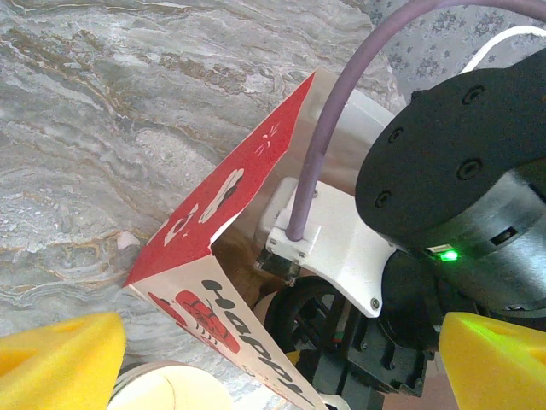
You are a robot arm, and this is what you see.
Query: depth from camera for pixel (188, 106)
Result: 42.6 cm
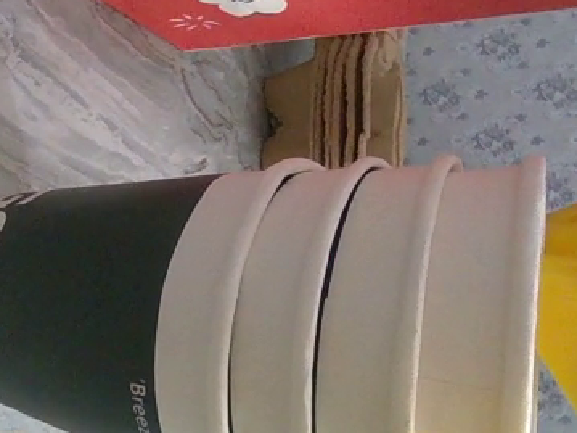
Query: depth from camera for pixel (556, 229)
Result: 17.7 cm
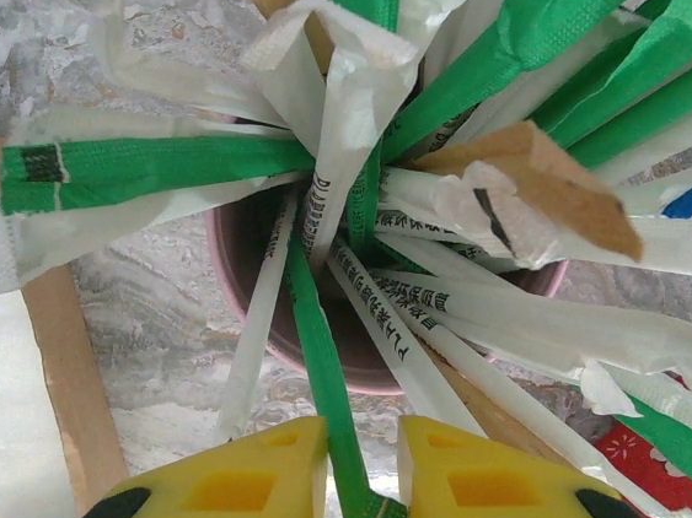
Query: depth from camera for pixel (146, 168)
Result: 8.3 cm
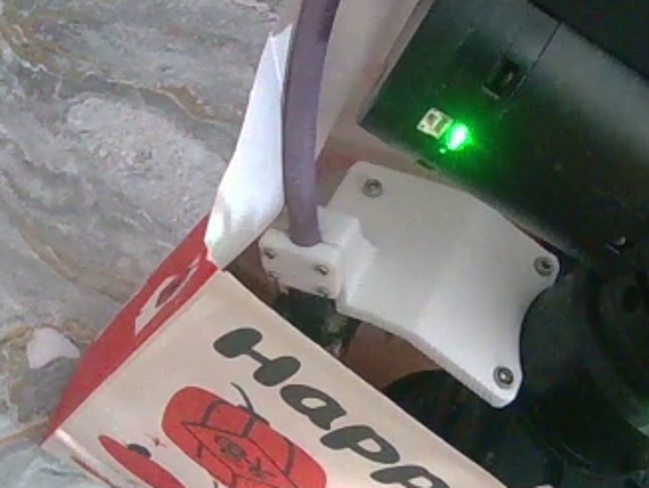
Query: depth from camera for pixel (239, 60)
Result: 46.5 cm
